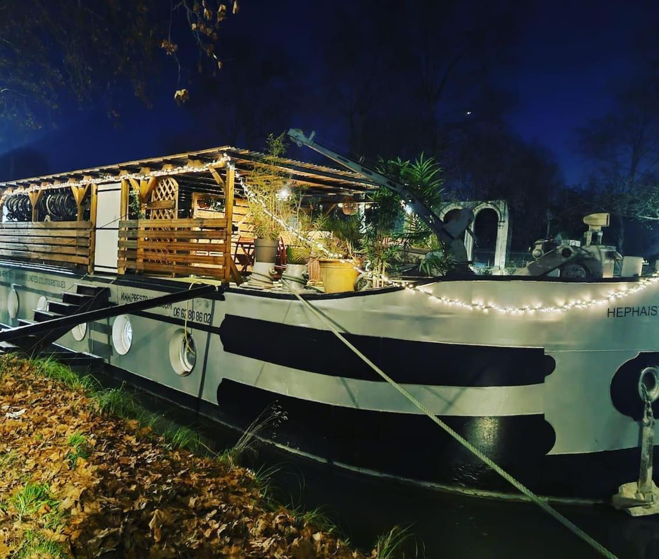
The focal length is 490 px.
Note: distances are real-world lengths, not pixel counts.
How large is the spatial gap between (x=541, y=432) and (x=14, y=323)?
1424 centimetres

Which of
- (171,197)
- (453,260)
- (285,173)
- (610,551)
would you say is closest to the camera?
(610,551)

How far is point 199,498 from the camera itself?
3.75 m

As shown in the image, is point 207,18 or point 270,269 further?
point 270,269

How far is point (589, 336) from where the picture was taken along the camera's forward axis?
5.23 meters

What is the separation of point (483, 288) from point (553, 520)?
8.10ft

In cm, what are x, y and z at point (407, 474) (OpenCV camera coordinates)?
(86, 215, 546)

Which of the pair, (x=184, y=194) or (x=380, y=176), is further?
(x=184, y=194)

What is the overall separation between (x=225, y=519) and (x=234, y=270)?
4667mm

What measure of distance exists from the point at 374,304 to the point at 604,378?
8.42ft

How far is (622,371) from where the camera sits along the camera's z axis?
530cm

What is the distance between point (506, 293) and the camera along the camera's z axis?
5203 mm

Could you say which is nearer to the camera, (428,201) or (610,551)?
(610,551)

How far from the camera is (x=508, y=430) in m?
5.23

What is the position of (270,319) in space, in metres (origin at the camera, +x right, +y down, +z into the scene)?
(-0.76, 0.52, 6.40)

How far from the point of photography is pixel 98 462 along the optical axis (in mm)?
3986

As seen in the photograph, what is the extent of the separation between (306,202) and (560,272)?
21.8 ft

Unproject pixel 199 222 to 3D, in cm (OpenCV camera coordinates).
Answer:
(-213, -93, 811)

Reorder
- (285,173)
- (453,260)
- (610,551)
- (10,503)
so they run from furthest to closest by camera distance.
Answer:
1. (285,173)
2. (453,260)
3. (610,551)
4. (10,503)

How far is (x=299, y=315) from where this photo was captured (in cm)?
607

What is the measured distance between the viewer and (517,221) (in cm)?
3188

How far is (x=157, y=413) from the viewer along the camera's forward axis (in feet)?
24.6

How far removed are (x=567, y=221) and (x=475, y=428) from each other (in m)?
28.6
